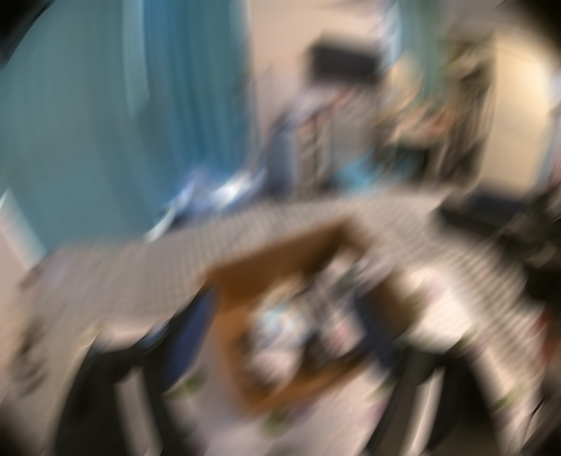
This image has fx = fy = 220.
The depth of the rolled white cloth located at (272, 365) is twenty-one centimetres.
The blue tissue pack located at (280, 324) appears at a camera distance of twenty-five centimetres.
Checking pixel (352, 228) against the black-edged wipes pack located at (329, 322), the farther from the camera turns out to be pixel (352, 228).
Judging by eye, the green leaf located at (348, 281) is twenty-four centimetres from the camera.
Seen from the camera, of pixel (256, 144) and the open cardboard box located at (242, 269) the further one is pixel (256, 144).
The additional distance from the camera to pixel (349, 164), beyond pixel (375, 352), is one hundred thirty-five centimetres.
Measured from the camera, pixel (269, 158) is one hundred ninety-four centimetres away.
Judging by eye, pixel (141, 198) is one hundred thirty-four centimetres from the camera.
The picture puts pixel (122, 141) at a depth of one hundred six centimetres.
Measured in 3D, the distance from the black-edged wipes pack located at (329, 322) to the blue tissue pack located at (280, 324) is six centimetres.
